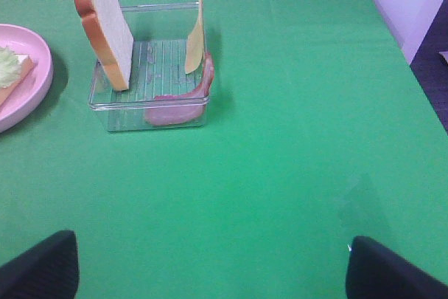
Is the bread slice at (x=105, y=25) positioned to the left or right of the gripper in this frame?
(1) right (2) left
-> (2)
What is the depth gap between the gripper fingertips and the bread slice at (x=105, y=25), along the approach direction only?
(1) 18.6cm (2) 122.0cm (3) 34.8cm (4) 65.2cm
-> (3)
